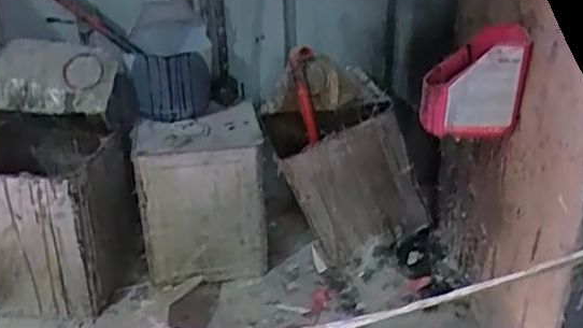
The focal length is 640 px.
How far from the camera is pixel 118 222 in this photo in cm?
120.4

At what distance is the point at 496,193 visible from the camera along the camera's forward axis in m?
0.97

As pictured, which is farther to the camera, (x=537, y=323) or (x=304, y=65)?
(x=304, y=65)

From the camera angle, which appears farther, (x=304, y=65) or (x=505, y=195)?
(x=304, y=65)

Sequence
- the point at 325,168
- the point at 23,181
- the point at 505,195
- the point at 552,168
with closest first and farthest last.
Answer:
the point at 552,168
the point at 505,195
the point at 23,181
the point at 325,168

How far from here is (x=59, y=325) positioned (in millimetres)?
1176

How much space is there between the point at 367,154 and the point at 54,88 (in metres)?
0.59

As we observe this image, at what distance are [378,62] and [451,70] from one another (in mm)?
588

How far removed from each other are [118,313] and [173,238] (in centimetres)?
17.2

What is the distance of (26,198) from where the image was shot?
3.479 feet

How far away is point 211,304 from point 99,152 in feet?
1.17

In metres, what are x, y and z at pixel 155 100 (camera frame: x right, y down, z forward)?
(-0.257, -0.120, 1.211)

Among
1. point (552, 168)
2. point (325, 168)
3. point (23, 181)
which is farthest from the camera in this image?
point (325, 168)

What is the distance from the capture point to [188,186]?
118.8 cm

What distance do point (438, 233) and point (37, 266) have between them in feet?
2.54

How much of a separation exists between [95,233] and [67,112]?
9.21 inches

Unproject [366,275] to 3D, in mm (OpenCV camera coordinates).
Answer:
(153, 229, 1305)

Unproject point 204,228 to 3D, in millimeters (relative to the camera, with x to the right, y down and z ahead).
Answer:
(-166, 124, 1232)

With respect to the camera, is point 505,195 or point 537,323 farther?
point 505,195

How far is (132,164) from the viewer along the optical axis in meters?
1.16

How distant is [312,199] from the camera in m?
1.20

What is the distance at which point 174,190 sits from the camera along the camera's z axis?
117.5 cm

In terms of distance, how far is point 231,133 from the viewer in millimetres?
1271
